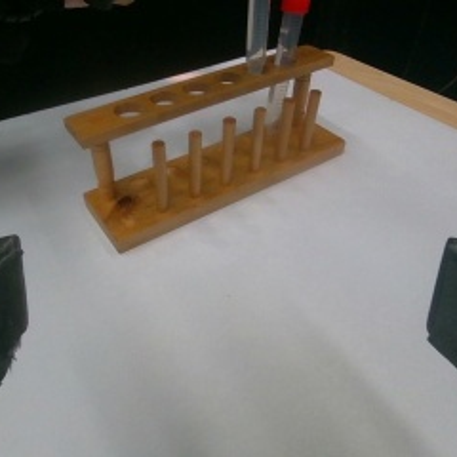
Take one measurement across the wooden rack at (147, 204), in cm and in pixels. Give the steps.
Real span ≈ 19.6 cm
Opposite edges: (98, 182), (317, 113)
Span in pixels = √((317 - 98)² + (182 - 113)²) = 230 px
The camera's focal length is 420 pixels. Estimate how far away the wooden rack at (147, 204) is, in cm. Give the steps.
Distance = focal length · real span / span in pixels = 420 · 19.6 / 230 = 35.8 cm
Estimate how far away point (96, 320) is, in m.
0.269
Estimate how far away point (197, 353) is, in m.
0.249
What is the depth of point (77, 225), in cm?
33.8
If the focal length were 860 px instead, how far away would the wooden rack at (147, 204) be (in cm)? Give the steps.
Distance = focal length · real span / span in pixels = 860 · 19.6 / 230 = 73.3 cm
